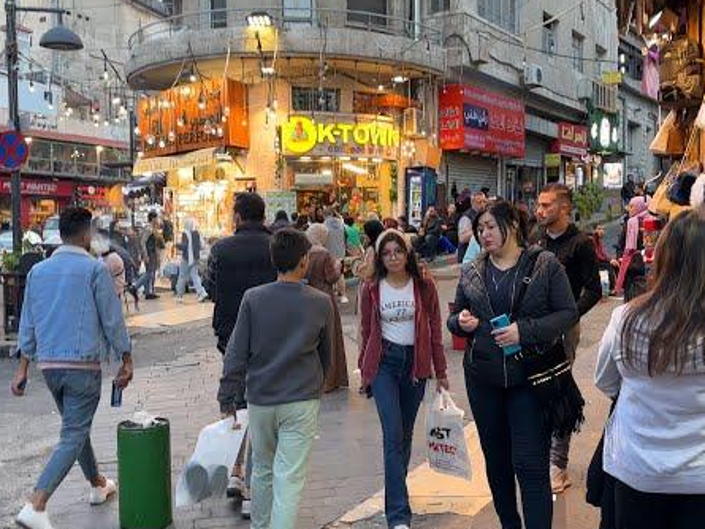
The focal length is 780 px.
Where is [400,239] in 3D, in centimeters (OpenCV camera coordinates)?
(28, -15, 469)

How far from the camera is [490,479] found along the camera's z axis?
4241mm

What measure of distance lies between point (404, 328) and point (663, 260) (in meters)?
2.09

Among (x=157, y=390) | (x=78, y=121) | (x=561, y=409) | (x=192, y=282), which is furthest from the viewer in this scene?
(x=78, y=121)

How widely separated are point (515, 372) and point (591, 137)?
33.6 metres

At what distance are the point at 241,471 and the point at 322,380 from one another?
1.66m

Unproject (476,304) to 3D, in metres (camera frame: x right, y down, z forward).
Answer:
(0.65, 0.21, 4.13)

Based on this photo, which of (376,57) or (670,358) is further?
(376,57)

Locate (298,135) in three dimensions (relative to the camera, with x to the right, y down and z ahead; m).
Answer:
(-1.46, -3.51, 21.32)

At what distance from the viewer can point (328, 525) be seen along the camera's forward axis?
4923 mm

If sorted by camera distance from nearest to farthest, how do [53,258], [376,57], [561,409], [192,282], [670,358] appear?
[670,358], [561,409], [53,258], [192,282], [376,57]

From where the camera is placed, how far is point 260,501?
167 inches

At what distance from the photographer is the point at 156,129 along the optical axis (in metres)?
23.8

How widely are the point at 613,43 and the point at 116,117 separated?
98.7 feet

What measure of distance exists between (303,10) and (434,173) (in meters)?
6.06

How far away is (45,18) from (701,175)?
5904cm

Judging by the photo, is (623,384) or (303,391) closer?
(623,384)

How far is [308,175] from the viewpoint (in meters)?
22.3

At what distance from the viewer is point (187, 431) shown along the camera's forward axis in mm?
7418

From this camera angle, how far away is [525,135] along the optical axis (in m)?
31.1

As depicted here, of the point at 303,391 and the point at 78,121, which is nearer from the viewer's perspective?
the point at 303,391

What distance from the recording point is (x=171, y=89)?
23.0 metres

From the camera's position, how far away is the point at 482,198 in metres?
11.9
